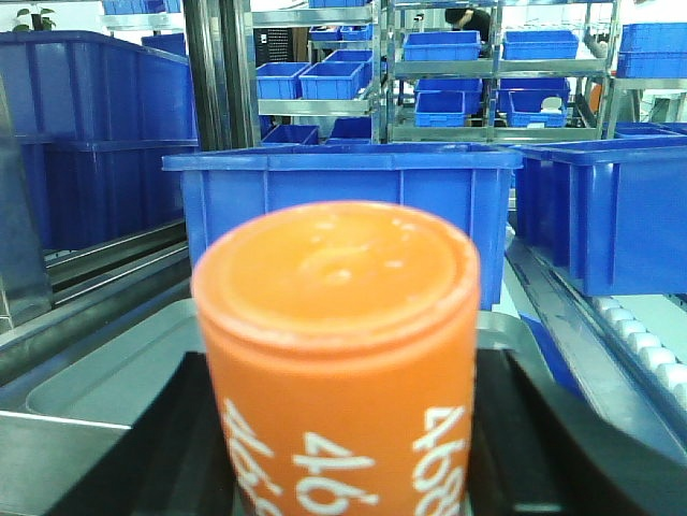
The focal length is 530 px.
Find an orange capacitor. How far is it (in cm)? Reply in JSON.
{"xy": [338, 324], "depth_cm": 7.1}
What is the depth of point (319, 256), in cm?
8.7
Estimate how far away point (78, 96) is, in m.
0.812
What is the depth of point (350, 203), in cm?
10.4
